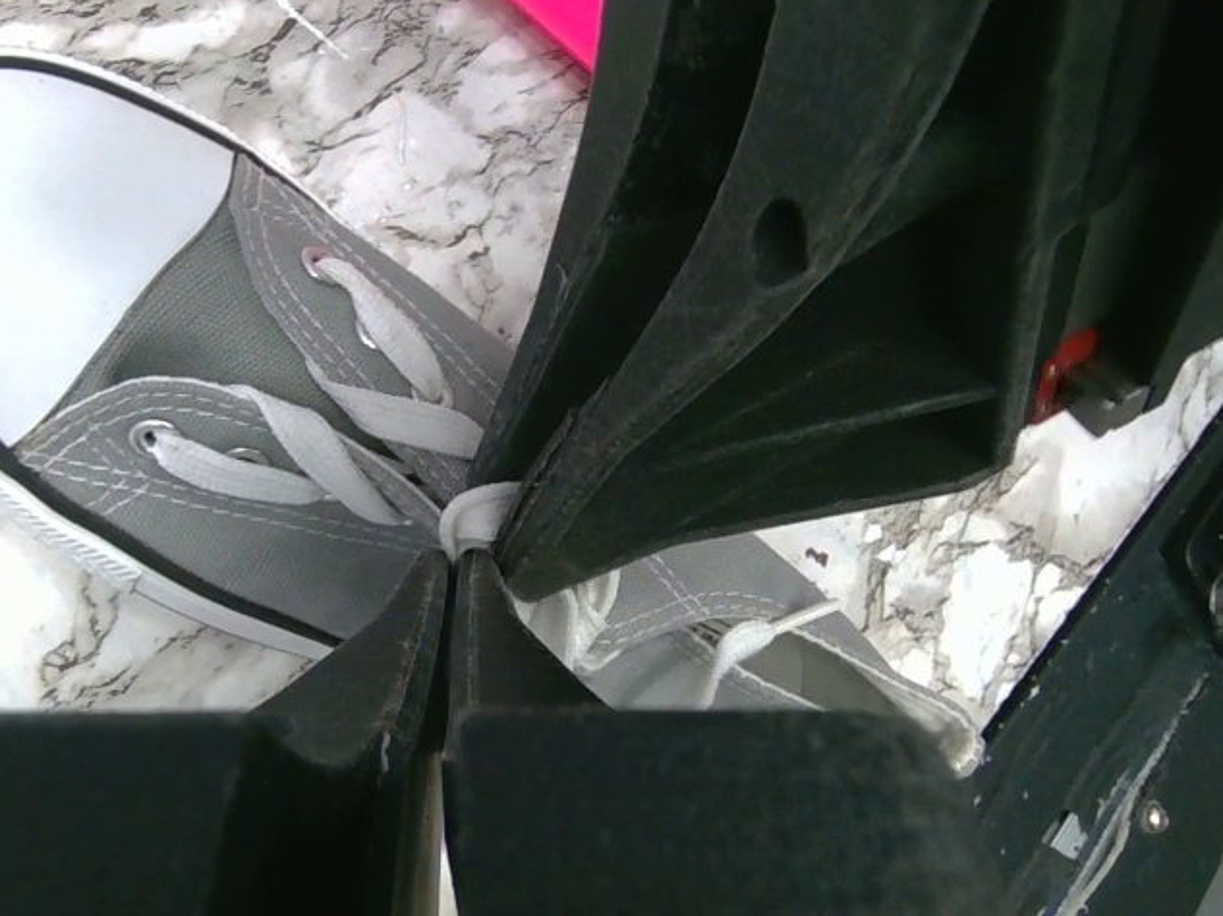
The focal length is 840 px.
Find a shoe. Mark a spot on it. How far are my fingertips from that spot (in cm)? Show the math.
Where the fingertips would meet: pixel (458, 568), depth ≈ 14.9 cm
Shoe: pixel (180, 370), depth ≈ 15.1 cm
Forward = object depth − fingertip depth = 15.1 − 14.9 = 0.2 cm
Right of the fingertips ≈ -5.0 cm
Down from the fingertips ≈ -3.5 cm
Distance = √(forward² + right² + down²) = √(0.2² + (-5.0)² + (-3.5)²) = 6.1 cm
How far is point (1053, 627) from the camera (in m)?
0.31
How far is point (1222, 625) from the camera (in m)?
0.34
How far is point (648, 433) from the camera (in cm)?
11.0
